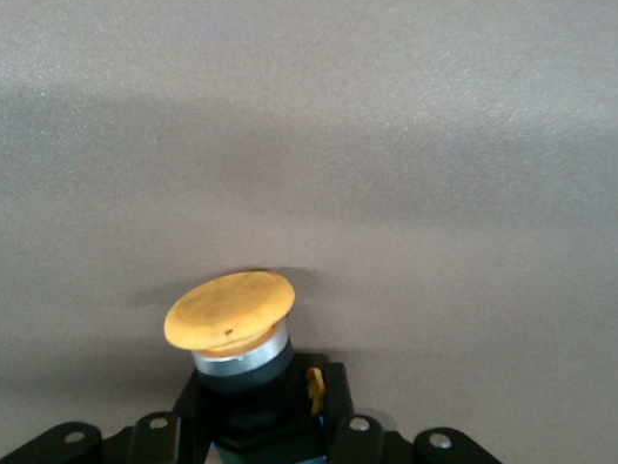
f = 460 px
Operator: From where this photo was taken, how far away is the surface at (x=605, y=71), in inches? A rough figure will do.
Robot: around 6 inches
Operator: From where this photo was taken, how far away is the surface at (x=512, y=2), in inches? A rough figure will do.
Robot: around 5 inches
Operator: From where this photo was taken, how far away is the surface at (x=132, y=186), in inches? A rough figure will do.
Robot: around 6 inches
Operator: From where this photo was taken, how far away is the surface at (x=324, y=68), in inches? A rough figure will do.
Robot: around 5 inches
